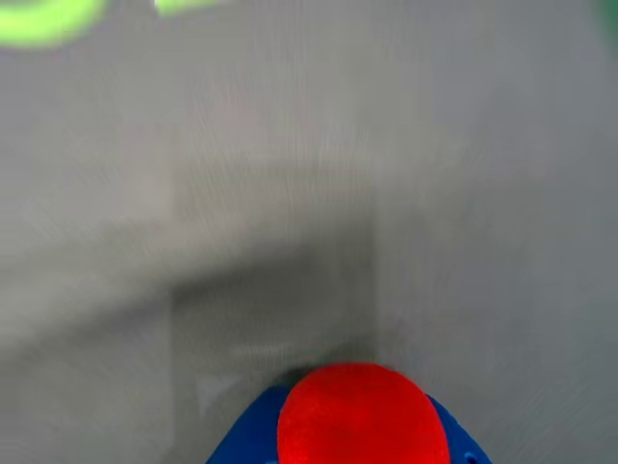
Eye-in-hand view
Depth of the surface at (516, 378) from the viewer? Use centimetres. approx. 9.9 centimeters
Depth of the surface at (563, 104) from the viewer? Use centimetres. approx. 9.1 centimeters
Depth of the surface at (500, 418) from the viewer? Use centimetres. approx. 10.0 centimeters
Depth of the surface at (154, 434) from the viewer? Use centimetres. approx. 8.9 centimeters
